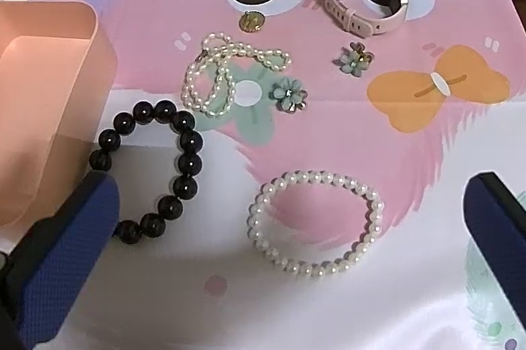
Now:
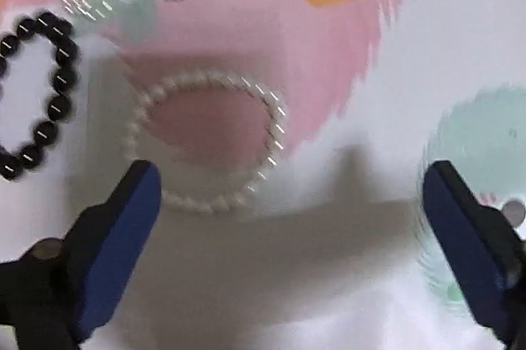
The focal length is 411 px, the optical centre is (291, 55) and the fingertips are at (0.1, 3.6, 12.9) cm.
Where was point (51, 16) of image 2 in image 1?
[171, 106]
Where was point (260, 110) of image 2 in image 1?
[362, 203]
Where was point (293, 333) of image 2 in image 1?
out of view
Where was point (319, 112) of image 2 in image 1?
[402, 208]
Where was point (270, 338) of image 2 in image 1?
out of view
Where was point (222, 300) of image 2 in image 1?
[330, 344]
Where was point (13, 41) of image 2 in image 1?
[130, 121]
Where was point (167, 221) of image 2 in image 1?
[286, 284]
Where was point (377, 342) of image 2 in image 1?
out of view
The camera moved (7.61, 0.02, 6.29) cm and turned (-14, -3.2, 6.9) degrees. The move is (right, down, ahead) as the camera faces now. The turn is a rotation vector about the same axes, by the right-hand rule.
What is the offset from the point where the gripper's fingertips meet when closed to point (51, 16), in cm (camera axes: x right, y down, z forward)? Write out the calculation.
Match in image 1: (171, 106)
Lens distortion: too large to triangulate
Depth ≈ 21.0 cm
Right of the camera ≈ -14.0 cm
Down from the camera ≈ -2.3 cm
From the fingertips = (right, down, depth) − fingertips = (-14.0, -2.3, 21.0) − (0.1, 3.6, 12.9) = (-14.1, -5.9, 8.1) cm
Would closing now pinch that exact spot? no
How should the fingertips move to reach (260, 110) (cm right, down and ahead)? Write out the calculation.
Match in image 1: (362, 203)
Lens distortion: small
Without the rotation = (362, 203) rotated by (14, 3.2, -6.9) degrees = (392, 88)
Shift in x = 392 − 260 = 132 px
Pixels from centre = 392 − 291 = 101 px
Depth = (focal length × move right − pixels from centre × move ahead) ÷ shift = (411 × 7.61 − 101 × 6.29) ÷ 132 = (3127.71 − 635.29) ÷ 132 = 2492.42 ÷ 132 = 18.9 cm
Right of the camera = (x − centre x) × depth ÷ focal length = (260 − 291) × 18.9 ÷ 411 = -1.4 cm
Down from the camera = (y − centre y) × depth ÷ focal length = (110 − 55) × 18.9 ÷ 411 = 2.5 cm
From the fingertips = (right, down, depth) − fingertips = (-1.4, 2.5, 18.9) − (0.1, 3.6, 12.9) = (-1.5, -1.1, 6.0) cm
Would closing now pinch that exact spot? no
